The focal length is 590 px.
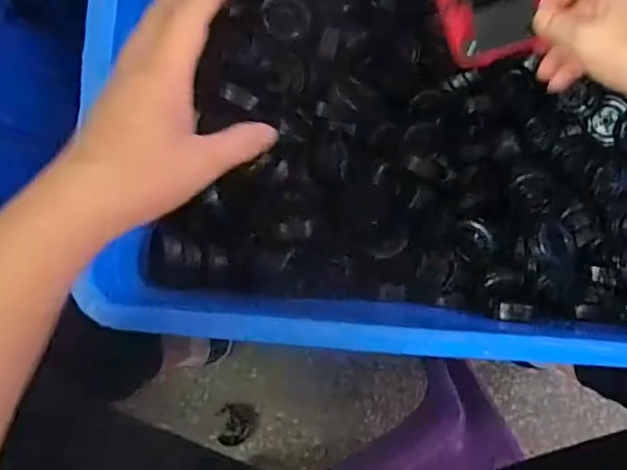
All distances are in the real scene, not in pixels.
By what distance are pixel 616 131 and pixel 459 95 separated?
0.156 metres

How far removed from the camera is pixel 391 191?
20.69 inches

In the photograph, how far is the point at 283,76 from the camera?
0.507 meters

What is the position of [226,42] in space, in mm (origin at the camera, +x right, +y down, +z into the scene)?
(-68, -158, 489)

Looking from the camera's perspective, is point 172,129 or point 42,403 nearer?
point 172,129

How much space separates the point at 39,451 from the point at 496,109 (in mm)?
483

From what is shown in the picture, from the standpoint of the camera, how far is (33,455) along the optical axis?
0.494 metres

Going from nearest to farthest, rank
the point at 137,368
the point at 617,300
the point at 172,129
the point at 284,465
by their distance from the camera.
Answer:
the point at 172,129
the point at 617,300
the point at 137,368
the point at 284,465

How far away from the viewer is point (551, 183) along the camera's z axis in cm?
53.0

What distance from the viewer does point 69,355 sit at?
508 mm

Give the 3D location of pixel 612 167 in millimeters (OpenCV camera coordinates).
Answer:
(284, -64, 522)

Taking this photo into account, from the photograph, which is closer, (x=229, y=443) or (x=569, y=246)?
(x=569, y=246)

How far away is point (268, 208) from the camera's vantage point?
0.506 metres

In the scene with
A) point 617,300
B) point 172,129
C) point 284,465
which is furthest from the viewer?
point 284,465

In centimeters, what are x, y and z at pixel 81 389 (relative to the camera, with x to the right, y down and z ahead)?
(-18.3, 12.3, 51.2)

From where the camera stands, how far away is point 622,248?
49.2 cm

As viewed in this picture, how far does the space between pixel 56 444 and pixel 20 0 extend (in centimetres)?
35.4

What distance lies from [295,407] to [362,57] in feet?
1.518

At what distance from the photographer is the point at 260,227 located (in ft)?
1.655

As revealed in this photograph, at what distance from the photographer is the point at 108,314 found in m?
0.416

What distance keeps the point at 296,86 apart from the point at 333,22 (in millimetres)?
68

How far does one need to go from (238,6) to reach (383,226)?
222 millimetres
